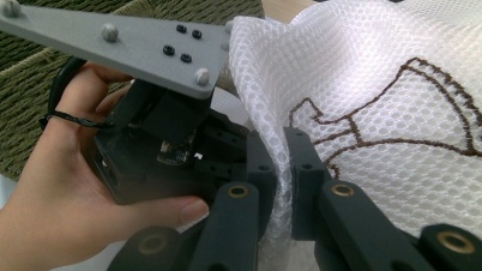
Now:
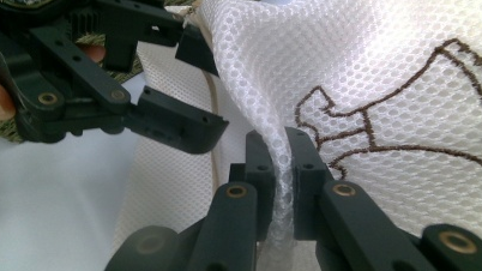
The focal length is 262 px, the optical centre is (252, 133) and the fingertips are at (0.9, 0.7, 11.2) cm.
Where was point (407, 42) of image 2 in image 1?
[362, 91]
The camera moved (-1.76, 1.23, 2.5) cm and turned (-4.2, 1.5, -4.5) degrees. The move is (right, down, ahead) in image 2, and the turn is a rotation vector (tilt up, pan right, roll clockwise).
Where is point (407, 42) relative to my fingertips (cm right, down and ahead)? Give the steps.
In image 1: (362, 91)
Lens distortion: small
With the camera's turn undone = (362, 91) rotated by (4.2, -1.5, 4.5) degrees = (359, 80)
Disparity in x = 359 − 407 = -48 px
Pixels from centre = 359 − 252 = 107 px
Depth = (focal length × move right − pixels from centre × move ahead) ÷ disparity = (262 × (-1.76) − 107 × 2.5) ÷ (-48) = (-461.12 − 267.5) ÷ (-48) = -728.62 ÷ (-48) = 15.2 cm
Right of the camera ≈ 9.1 cm
Down from the camera ≈ -5.4 cm
Offset = (right, down, depth) − fingertips = (9.1, -5.4, 15.2) − (0.9, 0.7, 11.2) = (8.2, -6.1, 4.0) cm
Between the fingers? no
